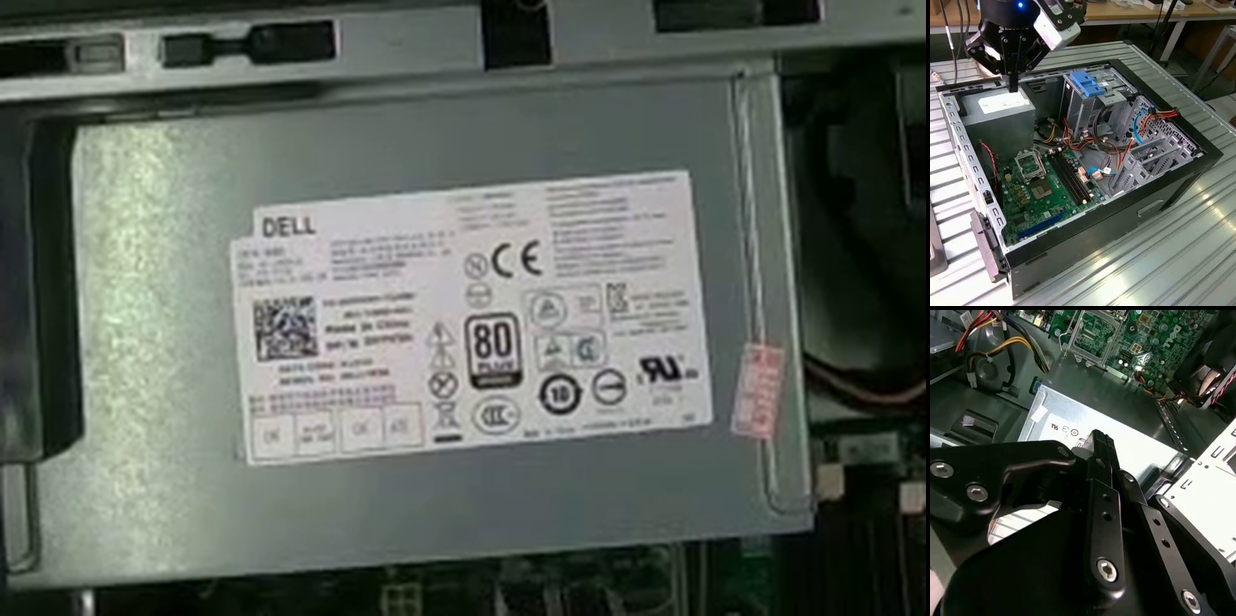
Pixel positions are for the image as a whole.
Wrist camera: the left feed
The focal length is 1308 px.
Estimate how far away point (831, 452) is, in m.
0.35
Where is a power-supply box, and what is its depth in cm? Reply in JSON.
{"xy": [413, 357], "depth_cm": 21.6}
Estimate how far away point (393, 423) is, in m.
0.21
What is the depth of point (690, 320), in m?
0.22
